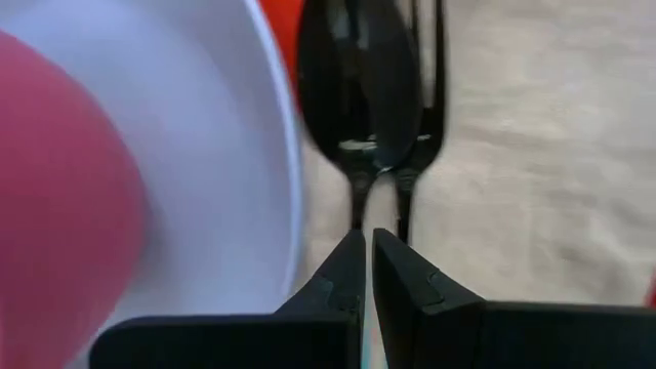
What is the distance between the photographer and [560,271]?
0.109 metres

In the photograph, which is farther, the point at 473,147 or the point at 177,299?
the point at 177,299

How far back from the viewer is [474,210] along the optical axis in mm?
116

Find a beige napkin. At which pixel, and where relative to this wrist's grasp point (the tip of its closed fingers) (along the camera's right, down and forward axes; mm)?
(533, 175), offset (55, -22, -2)

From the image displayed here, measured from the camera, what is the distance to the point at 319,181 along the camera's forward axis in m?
0.129

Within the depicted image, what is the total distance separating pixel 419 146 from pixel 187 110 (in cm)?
10.2

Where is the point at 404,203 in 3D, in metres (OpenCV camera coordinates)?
(0.026, 0.006, 0.123)

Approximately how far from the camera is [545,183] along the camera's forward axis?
107mm

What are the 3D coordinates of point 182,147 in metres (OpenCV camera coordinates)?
(-0.069, -0.018, 0.150)

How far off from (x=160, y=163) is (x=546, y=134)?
0.159 meters

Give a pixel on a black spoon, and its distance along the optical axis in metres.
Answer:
[353, 92], 0.120 metres

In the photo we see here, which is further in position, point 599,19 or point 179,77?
point 179,77

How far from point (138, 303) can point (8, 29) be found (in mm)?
161

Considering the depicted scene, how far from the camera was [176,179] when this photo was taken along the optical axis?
6.09 inches

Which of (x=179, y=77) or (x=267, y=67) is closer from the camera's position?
(x=267, y=67)

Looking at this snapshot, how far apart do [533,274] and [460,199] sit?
3.5 centimetres

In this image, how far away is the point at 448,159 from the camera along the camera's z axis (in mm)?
116

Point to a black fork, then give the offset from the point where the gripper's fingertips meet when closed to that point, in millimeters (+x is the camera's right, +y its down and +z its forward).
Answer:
(425,122), offset (22, -41, 7)

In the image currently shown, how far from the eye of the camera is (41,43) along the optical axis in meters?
0.170

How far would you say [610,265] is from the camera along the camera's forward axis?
10.3 centimetres
